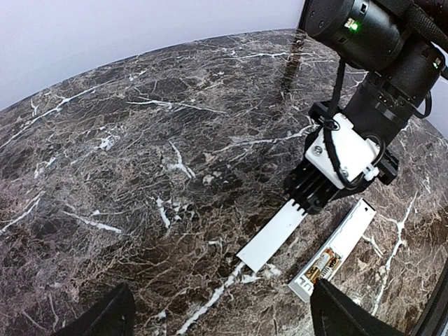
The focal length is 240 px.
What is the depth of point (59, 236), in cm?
23.3
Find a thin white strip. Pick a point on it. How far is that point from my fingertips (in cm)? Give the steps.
Where the fingertips would meet: at (223, 296), depth ≈ 9.2 cm
Thin white strip: at (273, 236), depth ≈ 25.7 cm
Ahead = object depth − fingertip depth = 25.7 − 9.2 = 16.5 cm
Right of the fingertips ≈ 5.9 cm
Down from the fingertips ≈ 2.1 cm
Total distance = √(ahead² + right² + down²) = √(16.5² + 5.9² + 2.1²) = 17.6 cm
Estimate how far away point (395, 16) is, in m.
0.113
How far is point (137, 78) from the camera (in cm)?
42.6
